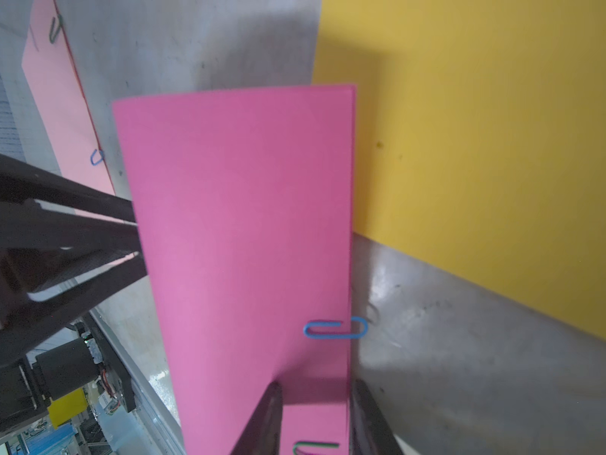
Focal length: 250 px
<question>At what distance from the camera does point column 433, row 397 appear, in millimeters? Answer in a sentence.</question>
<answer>Relative to the camera, point column 433, row 397 sits at a depth of 71 millimeters.</answer>
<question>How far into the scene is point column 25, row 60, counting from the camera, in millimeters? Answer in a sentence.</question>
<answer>Seen from the camera, point column 25, row 60 lies at a depth of 280 millimeters.</answer>
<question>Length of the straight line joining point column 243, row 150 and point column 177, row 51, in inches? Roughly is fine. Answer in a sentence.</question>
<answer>The actual distance between point column 243, row 150 and point column 177, row 51 is close to 3 inches.</answer>
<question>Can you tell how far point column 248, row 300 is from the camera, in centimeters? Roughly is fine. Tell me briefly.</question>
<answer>Point column 248, row 300 sits 8 centimeters from the camera.</answer>
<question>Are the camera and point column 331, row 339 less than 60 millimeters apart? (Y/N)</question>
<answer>N</answer>
